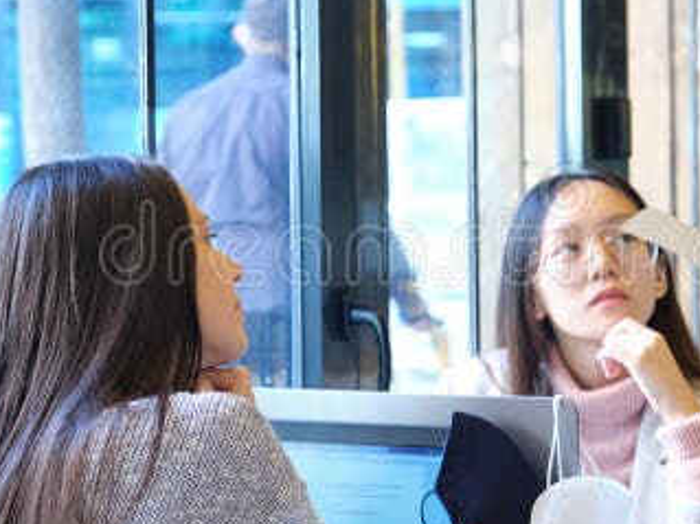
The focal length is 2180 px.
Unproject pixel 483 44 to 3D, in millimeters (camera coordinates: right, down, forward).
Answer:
(234, -380, 3806)

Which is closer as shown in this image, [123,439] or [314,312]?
[123,439]

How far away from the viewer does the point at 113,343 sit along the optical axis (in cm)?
201

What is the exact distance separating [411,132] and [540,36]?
0.52m

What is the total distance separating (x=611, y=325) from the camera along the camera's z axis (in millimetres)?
2956

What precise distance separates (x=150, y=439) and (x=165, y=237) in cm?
22

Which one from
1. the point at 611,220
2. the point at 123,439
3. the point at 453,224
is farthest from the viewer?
the point at 453,224

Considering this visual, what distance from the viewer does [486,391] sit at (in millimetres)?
3061

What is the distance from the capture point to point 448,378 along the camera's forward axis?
3.20 m

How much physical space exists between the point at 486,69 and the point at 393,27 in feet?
1.14

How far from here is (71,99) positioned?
2.89m

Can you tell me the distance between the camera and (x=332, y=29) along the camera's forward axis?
10.9 ft

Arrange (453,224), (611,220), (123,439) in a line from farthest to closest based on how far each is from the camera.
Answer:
(453,224), (611,220), (123,439)

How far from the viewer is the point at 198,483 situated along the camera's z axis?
6.28 feet

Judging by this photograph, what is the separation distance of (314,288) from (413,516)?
99cm

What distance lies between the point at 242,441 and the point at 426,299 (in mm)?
1712

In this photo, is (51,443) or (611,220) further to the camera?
(611,220)

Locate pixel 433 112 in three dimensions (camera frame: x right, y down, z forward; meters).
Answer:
(0.14, -0.25, 3.63)

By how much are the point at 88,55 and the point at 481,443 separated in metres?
0.92

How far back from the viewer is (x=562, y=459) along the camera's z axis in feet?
7.60

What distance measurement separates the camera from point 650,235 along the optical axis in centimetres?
227

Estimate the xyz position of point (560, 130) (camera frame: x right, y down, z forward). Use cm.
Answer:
(39, -24, 403)

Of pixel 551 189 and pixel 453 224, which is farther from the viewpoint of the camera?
pixel 453 224
